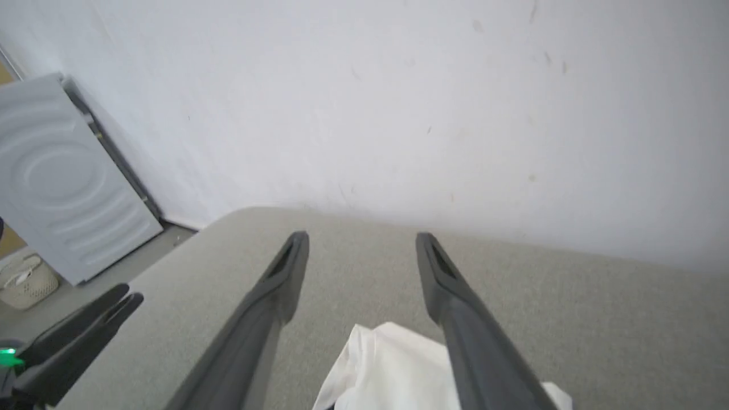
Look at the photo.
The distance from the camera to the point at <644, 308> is 0.230 meters.
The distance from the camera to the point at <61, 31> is 0.915 meters.
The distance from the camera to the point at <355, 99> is 0.494 meters.
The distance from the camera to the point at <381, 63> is 0.432 meters.
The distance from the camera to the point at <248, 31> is 0.523 meters.
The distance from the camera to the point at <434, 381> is 0.225 meters.
